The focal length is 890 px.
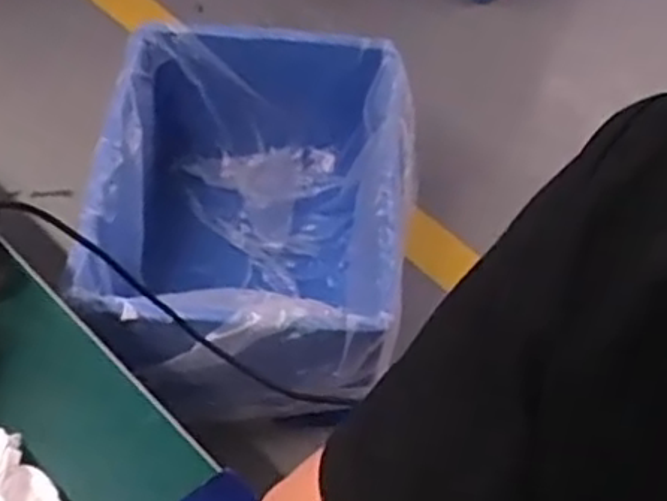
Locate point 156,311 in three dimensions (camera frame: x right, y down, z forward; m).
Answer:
(-0.224, 0.077, 1.119)

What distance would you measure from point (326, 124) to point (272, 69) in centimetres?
14.4

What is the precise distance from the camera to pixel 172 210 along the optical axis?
1.549 m

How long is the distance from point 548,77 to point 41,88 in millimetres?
1015

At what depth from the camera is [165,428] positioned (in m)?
0.517

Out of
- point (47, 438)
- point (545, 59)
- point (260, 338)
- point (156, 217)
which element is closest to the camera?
point (47, 438)

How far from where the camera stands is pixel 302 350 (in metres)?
1.110

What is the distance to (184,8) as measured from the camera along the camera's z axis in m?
2.082

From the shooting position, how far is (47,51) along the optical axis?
1.814m

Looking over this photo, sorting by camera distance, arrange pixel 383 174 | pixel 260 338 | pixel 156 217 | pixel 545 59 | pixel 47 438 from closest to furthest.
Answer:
pixel 47 438
pixel 260 338
pixel 383 174
pixel 156 217
pixel 545 59

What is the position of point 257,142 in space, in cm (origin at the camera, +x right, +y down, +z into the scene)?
(-13.5, -19.2, 159.6)

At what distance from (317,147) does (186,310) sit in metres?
0.555

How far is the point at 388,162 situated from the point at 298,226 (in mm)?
394

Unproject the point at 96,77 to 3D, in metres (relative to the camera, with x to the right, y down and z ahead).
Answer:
(-0.489, -0.357, 1.839)

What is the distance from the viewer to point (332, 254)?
1542mm

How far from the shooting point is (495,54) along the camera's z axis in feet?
5.813

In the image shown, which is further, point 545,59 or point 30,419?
point 545,59

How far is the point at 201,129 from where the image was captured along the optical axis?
5.073ft

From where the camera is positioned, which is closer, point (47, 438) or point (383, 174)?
point (47, 438)

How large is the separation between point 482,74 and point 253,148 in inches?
20.04

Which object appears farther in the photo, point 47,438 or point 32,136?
point 32,136

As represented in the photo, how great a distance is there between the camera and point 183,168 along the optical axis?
62.27 inches

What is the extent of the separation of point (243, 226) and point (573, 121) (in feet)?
2.305
